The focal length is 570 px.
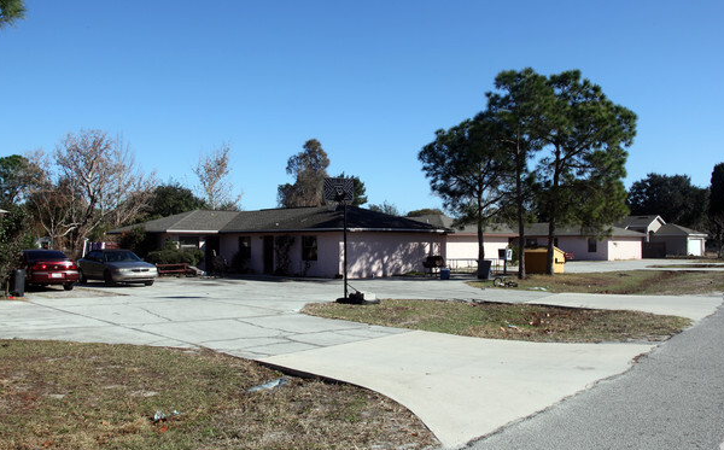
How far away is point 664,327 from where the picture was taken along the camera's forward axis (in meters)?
12.1

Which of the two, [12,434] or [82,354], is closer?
[12,434]

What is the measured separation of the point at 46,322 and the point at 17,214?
6.40 metres

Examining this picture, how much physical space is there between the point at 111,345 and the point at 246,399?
405 cm

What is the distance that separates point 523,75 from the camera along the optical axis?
27917mm

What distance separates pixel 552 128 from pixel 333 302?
16.8m

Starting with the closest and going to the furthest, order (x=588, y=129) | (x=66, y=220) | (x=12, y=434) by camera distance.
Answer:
(x=12, y=434) → (x=588, y=129) → (x=66, y=220)

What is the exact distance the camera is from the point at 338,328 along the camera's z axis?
1170cm

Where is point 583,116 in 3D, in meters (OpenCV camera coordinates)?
(10.87, -5.33, 27.97)

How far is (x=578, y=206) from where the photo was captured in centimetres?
2904

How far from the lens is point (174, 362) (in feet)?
26.8

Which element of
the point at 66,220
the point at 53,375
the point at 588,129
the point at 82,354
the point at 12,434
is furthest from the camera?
the point at 66,220

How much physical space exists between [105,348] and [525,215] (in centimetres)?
2617

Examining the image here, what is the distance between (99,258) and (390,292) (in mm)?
11713

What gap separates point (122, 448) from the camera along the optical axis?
4872 millimetres

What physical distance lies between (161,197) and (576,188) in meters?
38.4

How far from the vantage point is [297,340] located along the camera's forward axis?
10158mm

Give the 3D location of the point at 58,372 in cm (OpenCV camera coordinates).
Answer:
(-395, 192, 740)

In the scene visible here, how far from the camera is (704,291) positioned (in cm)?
2210

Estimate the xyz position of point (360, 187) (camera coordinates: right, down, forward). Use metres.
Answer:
(-0.24, -4.88, 74.17)

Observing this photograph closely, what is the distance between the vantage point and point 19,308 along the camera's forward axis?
14.2 metres

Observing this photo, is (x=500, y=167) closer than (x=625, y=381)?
No

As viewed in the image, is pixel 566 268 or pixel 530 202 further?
pixel 566 268
